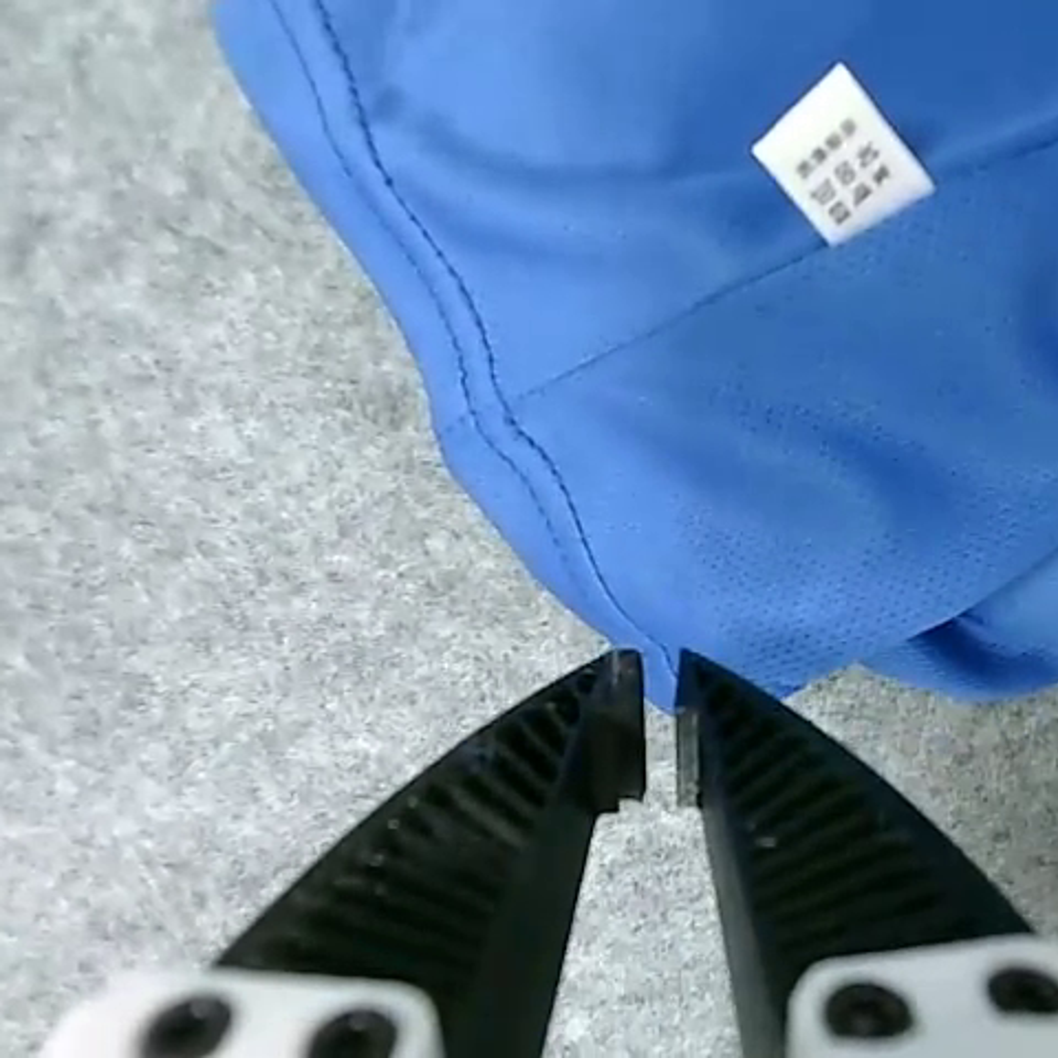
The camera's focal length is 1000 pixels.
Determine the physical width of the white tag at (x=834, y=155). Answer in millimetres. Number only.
18
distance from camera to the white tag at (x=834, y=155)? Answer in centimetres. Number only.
15.1
